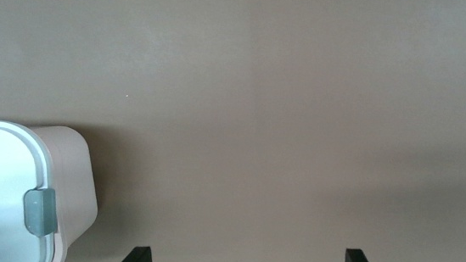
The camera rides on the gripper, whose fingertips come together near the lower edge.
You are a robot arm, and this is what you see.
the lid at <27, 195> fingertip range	16.5 inches
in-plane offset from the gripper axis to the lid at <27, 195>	left 12.4 inches and down 1.9 inches
